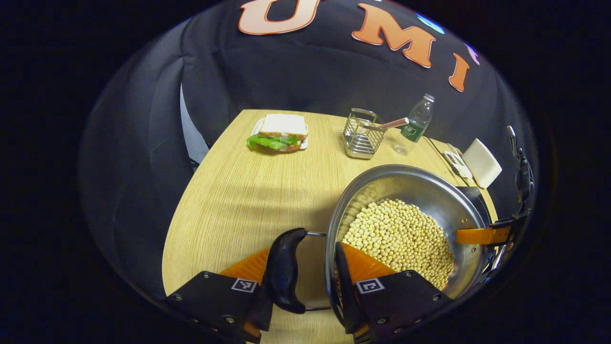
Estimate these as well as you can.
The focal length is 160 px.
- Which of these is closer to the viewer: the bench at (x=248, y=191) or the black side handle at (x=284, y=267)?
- The black side handle.
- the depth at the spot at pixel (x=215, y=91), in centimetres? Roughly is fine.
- About 44cm.
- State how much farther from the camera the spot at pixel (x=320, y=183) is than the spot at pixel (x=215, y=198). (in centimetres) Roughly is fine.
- About 5cm.
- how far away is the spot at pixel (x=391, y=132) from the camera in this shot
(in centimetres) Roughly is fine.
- About 47cm.
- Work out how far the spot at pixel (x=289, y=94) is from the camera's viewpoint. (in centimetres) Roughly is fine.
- About 49cm.
